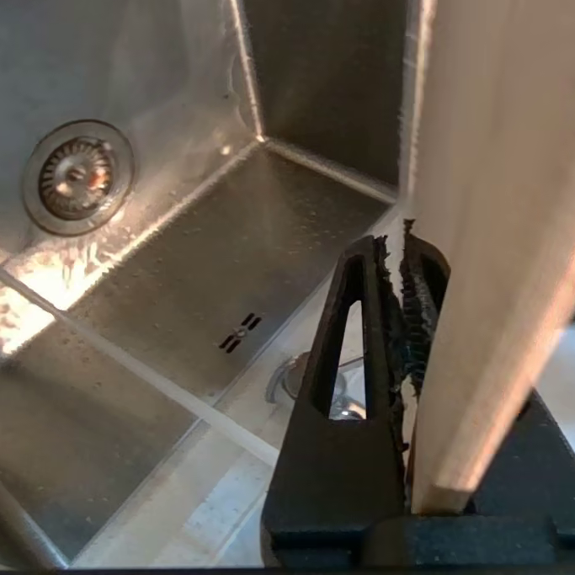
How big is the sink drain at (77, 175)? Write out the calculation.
Real size ≈ 11.4 cm
Edges: (50, 231), (104, 123)
Apparent size = √((104 - 50)² + (231 - 123)²) = 121 px
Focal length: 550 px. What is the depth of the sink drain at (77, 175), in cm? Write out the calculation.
Depth = focal length · real size / apparent size = 550 · 11.4 / 121 = 51.8 cm
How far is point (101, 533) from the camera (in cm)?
44.1
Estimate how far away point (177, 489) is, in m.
0.487
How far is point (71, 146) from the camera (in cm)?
48.9
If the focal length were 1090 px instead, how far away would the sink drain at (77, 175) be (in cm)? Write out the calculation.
Depth = focal length · real size / apparent size = 1090 · 11.4 / 121 = 102.7 cm
